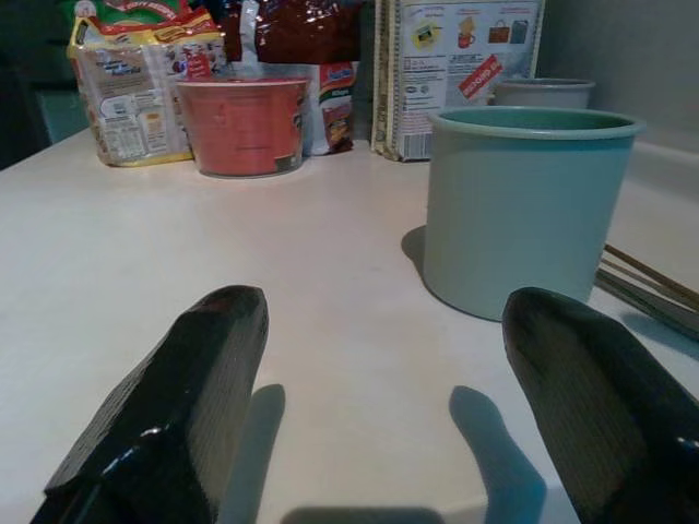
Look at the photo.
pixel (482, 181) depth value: 167 mm
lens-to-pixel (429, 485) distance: 118 mm
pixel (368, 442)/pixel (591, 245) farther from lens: Pixel (591, 245)
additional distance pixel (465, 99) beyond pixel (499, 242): 269 mm
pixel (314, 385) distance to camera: 154 mm
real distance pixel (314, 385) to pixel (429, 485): 52 mm
